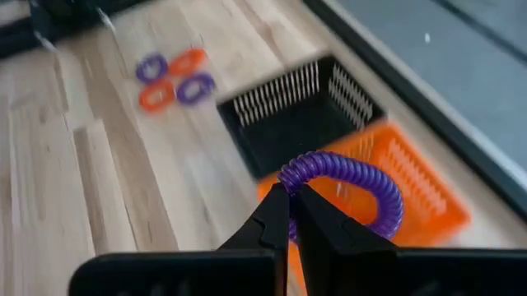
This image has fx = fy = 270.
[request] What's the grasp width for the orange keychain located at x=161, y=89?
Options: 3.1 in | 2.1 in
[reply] 2.1 in
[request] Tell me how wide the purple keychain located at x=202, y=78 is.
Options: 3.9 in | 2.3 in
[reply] 2.3 in
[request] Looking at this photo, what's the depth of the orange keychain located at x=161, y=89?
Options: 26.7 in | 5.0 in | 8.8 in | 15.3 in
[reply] 15.3 in
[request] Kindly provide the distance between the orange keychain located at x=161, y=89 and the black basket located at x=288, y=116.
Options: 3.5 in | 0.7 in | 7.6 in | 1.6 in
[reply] 7.6 in
